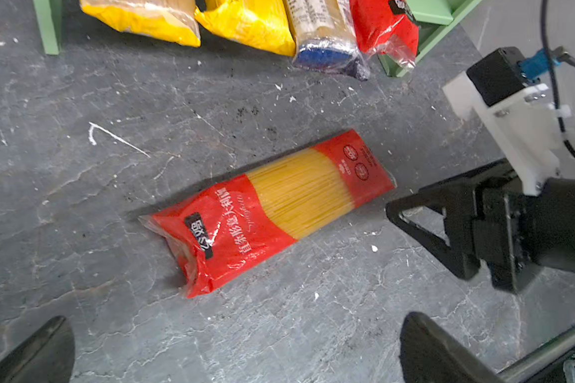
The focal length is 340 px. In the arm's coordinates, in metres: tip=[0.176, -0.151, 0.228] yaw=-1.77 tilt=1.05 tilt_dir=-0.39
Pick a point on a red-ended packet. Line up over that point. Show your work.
Red-ended packet: pixel (237, 223)
Spot straight below the gripper: (151, 359)
Error right in the picture ≈ 0.065 m
Error up in the picture ≈ 0.106 m
Picture right, in the arm's axes = (cos(yaw), sin(yaw)) = (cos(-1.77), sin(-1.77)) = (-0.198, -0.980)
Picture up, in the arm's axes = (-sin(yaw), cos(yaw)) = (0.980, -0.198)
Move = error right × picture right + error up × picture up = 0.065 × (-0.198, -0.980) + 0.106 × (0.980, -0.198) = (0.091, -0.085) m
Goal = tip + move = (0.176, -0.151) + (0.091, -0.085) = (0.267, -0.236) m
Length of the move = √(0.091² + (-0.085)²) = 0.125 m
Lined up to begin with (within 0.02 m)? 0.125 ≥ 0.02, so no
